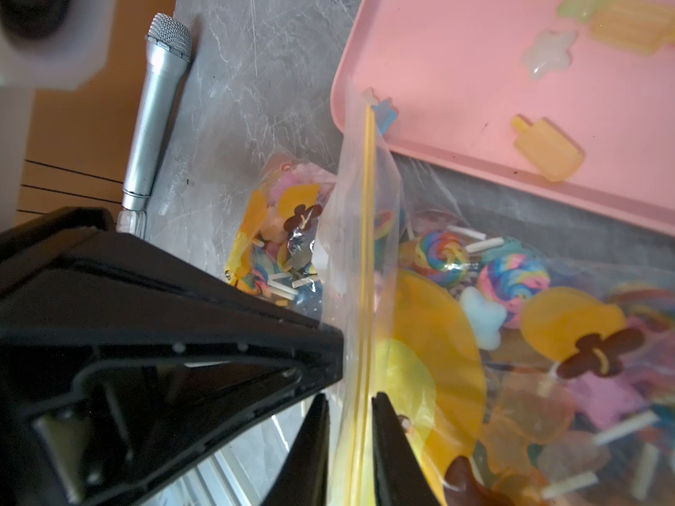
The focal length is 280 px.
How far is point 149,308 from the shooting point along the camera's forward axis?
72 millimetres

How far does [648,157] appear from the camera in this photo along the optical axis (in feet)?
0.350

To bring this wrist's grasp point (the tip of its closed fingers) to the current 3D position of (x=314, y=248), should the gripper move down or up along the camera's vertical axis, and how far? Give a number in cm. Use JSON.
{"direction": "up", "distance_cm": 5.1}

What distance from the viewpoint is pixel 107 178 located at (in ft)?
1.636

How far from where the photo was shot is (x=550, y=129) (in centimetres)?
12.7

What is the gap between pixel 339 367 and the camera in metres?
0.093

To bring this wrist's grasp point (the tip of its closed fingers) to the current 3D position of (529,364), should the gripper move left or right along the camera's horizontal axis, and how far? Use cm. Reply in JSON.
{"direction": "right", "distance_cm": 6.3}

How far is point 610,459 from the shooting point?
0.286ft

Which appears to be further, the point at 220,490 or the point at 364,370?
the point at 220,490

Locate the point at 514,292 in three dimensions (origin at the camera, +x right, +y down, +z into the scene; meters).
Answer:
(0.071, 0.015, 0.110)

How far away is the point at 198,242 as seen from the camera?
32.1cm

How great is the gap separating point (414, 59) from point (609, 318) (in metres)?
0.162

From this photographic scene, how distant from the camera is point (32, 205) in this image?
0.453 m

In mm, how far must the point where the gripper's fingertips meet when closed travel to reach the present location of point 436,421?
40

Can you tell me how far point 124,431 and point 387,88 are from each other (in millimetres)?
200

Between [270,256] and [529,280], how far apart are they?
0.129 meters

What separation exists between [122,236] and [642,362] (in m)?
0.161

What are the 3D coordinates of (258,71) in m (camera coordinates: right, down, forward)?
(-0.077, -0.167, 0.279)

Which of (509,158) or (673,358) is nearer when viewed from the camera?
(673,358)

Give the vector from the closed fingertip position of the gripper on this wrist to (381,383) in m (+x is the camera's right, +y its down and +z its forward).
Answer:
(0.015, 0.005, 0.029)

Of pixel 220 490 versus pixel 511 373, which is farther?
pixel 220 490

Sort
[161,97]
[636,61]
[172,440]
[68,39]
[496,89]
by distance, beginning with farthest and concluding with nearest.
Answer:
[161,97] → [496,89] → [636,61] → [172,440] → [68,39]

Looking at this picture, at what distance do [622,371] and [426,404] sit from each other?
2.52 inches

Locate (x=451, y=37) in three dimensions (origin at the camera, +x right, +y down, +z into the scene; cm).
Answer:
(6.6, -11.7, 16.0)

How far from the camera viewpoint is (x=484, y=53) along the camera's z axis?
148 mm

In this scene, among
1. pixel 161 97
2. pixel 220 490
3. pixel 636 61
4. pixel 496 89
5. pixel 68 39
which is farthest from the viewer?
pixel 161 97

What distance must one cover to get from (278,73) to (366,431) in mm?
274
